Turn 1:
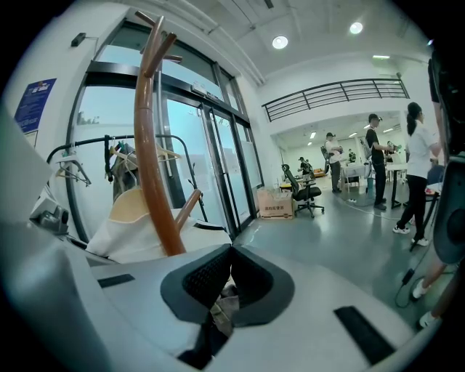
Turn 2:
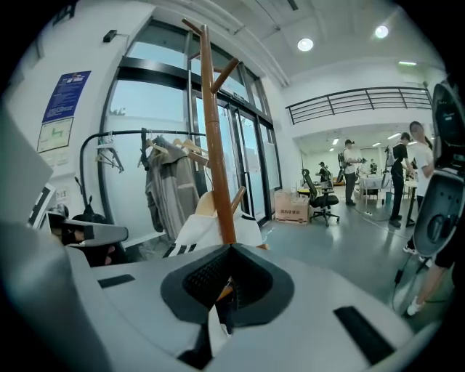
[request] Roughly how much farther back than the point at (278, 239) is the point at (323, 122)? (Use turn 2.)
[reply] Around 1.02 meters, I think.
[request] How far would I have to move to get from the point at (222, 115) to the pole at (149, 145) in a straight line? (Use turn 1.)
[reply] 2.28 meters
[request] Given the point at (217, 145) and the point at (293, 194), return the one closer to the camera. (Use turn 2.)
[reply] The point at (217, 145) is closer.
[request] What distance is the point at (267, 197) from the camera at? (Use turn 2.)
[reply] The point at (267, 197) sits about 2.39 meters away.
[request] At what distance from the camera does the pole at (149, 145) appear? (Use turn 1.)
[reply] Depth: 0.13 meters.
